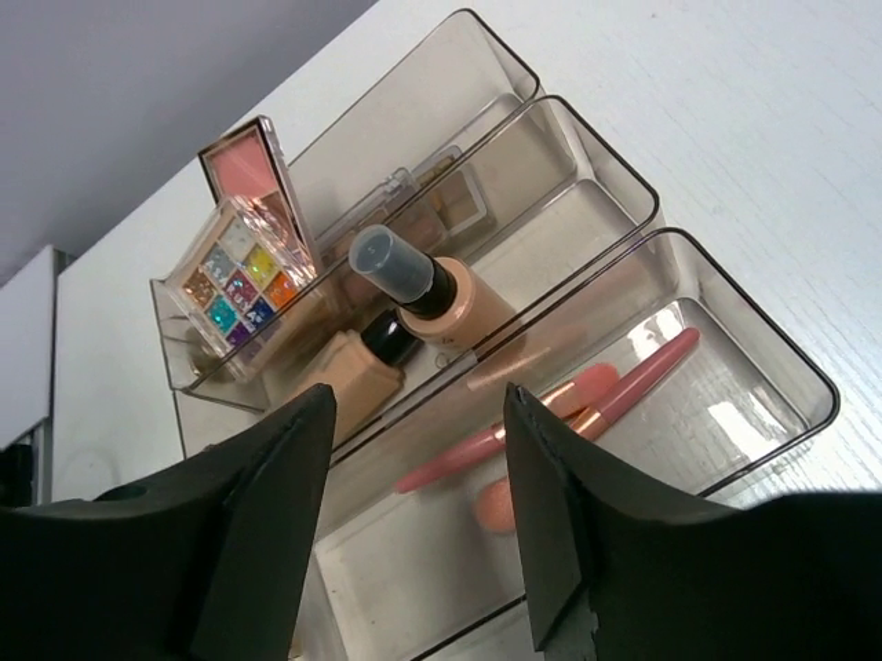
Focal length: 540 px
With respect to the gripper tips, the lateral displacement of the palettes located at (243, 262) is 9.8 cm left.
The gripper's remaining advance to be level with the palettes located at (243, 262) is 12.5 cm.
